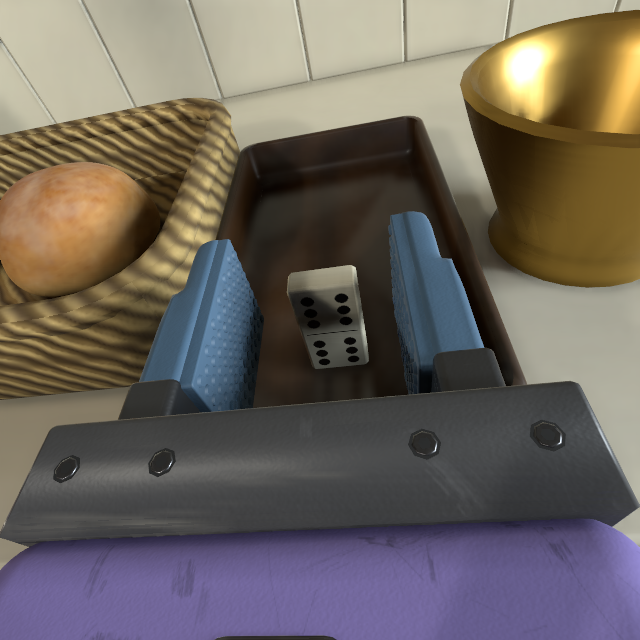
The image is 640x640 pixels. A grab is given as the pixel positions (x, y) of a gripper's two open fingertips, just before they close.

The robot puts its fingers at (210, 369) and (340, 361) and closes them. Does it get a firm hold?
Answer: No

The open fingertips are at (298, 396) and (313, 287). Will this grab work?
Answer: Yes

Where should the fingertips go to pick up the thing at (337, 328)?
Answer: [[258, 350], [407, 322]]

